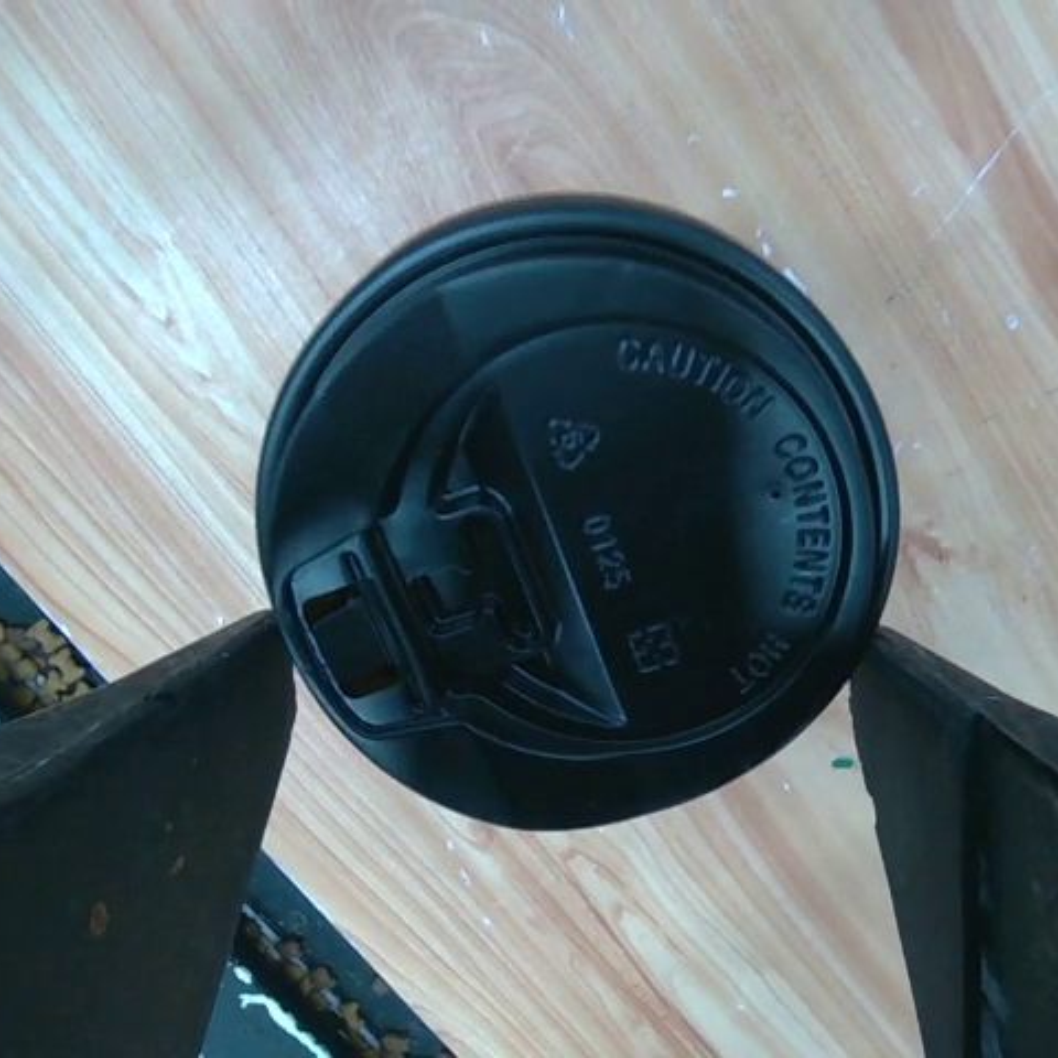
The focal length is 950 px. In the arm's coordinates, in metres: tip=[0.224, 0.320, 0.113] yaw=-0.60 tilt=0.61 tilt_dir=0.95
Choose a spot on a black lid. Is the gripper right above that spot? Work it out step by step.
Black lid: pixel (574, 497)
Where the gripper would land: (570, 638)
Offset right in the picture ≈ 0.002 m
Offset up in the picture ≈ 0.029 m
Picture right, in the arm's axes = (cos(yaw), sin(yaw)) = (cos(-0.60), sin(-0.60)) = (0.825, -0.565)
Picture up, in the arm's axes = (-sin(yaw), cos(yaw)) = (0.565, 0.825)
Move = offset right × picture right + offset up × picture up = 0.002 × (0.825, -0.565) + 0.029 × (0.565, 0.825) = (0.018, 0.023) m
Target = tip + move = (0.224, 0.320) + (0.018, 0.023) = (0.242, 0.343) m
Distance to move = √(0.018² + 0.023²) = 0.029 m
Lined up (within 0.02 m)? 0.029 ≥ 0.02, so no
